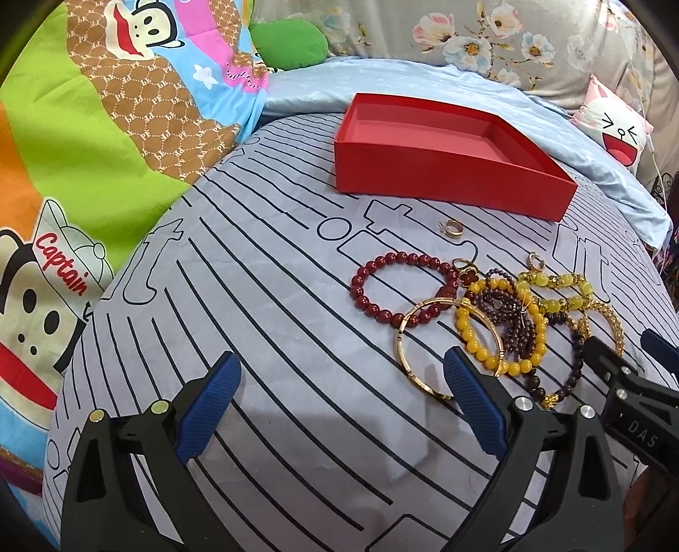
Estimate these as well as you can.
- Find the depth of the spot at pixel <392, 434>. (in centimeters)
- Somewhere near 10.4 centimeters.
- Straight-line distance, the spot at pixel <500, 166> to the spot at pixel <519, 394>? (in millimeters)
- My estimate is 172 millimeters.
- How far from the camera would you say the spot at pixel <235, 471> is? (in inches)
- That's 3.5 inches.
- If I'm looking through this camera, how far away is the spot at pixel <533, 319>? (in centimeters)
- I'd say 12.8 centimeters.
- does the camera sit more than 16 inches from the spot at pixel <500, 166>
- No
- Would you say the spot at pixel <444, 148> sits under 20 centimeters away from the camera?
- No
